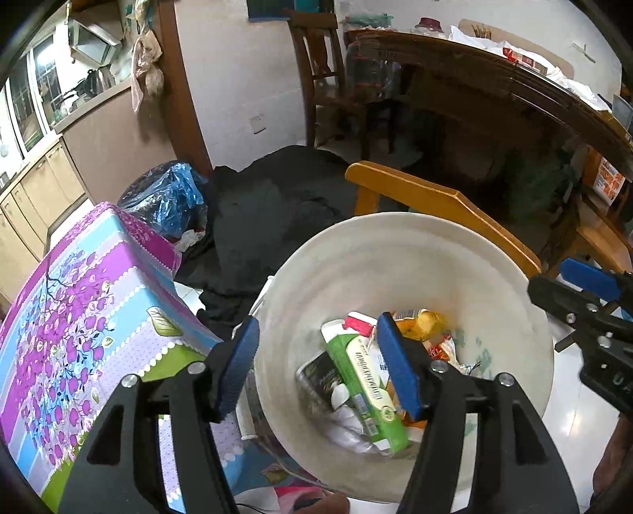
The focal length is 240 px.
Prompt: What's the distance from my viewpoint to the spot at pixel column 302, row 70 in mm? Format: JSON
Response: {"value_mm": 1037}

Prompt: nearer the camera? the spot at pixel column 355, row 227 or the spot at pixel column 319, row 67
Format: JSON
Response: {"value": "spot at pixel column 355, row 227"}

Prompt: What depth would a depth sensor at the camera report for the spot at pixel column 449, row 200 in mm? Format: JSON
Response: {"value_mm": 244}

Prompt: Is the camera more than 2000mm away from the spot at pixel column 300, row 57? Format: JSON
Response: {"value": false}

